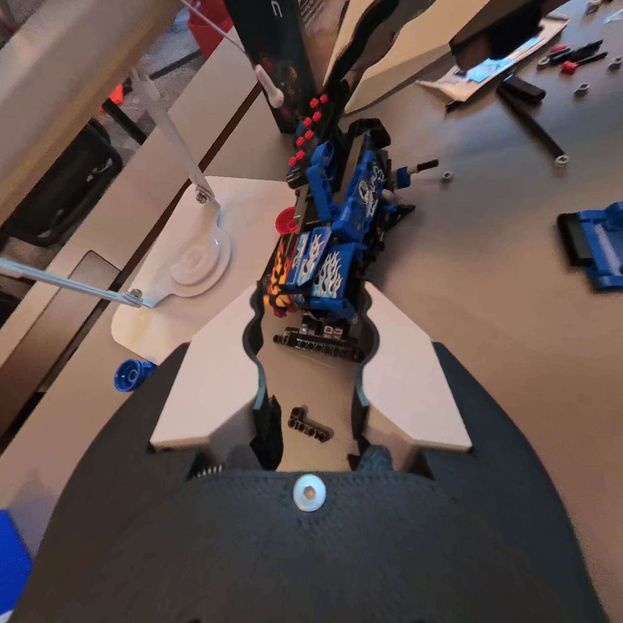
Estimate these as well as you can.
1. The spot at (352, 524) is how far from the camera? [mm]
45
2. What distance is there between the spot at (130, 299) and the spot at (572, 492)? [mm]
362
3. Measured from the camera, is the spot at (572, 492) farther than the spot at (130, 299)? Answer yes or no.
no
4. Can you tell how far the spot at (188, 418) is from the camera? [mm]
66
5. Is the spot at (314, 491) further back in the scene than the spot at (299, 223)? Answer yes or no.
no
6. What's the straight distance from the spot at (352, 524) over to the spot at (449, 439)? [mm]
31
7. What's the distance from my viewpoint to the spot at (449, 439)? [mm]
62
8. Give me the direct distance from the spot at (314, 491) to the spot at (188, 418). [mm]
36
